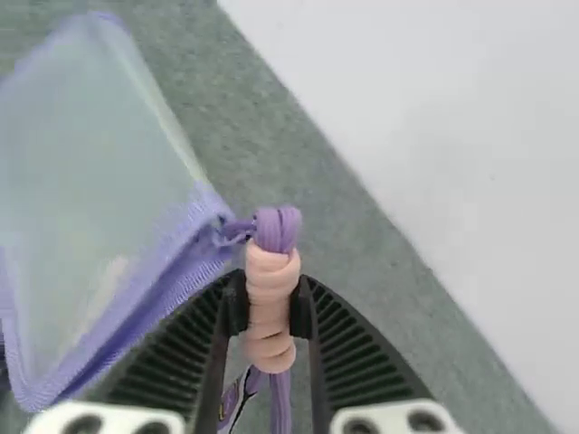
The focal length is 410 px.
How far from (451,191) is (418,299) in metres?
0.138

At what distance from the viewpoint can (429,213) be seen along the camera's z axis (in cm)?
44.7

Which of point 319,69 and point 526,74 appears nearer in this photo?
point 526,74

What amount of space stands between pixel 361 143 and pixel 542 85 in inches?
6.74

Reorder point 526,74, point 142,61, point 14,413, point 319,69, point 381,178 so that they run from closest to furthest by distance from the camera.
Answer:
1. point 14,413
2. point 526,74
3. point 142,61
4. point 319,69
5. point 381,178

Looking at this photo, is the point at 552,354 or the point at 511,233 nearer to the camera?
the point at 511,233

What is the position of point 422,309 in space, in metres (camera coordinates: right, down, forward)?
(0.145, 0.108, 0.476)

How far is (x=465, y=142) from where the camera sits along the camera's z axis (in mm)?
376

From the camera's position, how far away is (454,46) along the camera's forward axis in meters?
0.332

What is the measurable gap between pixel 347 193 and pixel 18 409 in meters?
0.346

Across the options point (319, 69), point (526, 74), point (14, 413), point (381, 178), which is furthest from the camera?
point (381, 178)

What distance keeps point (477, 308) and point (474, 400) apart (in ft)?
0.347

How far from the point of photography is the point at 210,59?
40.9cm

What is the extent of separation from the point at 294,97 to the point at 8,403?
1.168 ft

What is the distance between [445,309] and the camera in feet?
1.638

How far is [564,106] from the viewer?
1.047 feet

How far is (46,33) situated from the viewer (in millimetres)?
320

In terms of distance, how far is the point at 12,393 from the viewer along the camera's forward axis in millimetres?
241

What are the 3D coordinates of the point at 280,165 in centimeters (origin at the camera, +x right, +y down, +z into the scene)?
(-1.8, -5.4, 42.0)

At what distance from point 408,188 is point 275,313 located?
1.150 ft

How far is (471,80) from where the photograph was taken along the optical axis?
13.42 inches

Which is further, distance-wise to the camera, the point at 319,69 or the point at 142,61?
the point at 319,69

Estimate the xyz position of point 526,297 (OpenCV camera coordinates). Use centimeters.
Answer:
(24.9, 8.7, 44.9)
